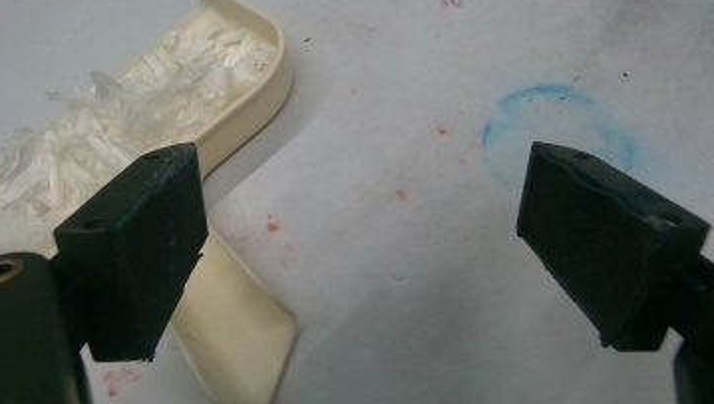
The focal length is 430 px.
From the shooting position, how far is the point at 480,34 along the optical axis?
0.177 metres

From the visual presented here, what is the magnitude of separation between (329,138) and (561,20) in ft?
0.337

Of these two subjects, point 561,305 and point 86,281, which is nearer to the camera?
point 86,281

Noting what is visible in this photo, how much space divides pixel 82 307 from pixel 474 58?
0.155m

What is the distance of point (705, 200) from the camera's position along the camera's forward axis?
0.125 m

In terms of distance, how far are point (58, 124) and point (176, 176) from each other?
0.102 m

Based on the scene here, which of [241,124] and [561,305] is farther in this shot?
[241,124]

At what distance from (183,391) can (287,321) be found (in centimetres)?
3.7

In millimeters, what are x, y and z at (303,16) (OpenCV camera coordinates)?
(-26, -90, 208)

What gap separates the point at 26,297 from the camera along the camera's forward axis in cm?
6.0

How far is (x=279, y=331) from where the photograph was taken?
5.13 inches

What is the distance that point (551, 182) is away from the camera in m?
0.092

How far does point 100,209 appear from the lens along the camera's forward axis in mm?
73

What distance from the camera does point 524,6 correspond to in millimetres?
179

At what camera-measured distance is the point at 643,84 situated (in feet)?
0.488

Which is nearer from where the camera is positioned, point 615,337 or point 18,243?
point 615,337

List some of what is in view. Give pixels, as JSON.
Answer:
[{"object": "blue ring stain", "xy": [555, 132]}]

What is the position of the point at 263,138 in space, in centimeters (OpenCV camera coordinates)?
(-3.8, -2.6, 17.3)
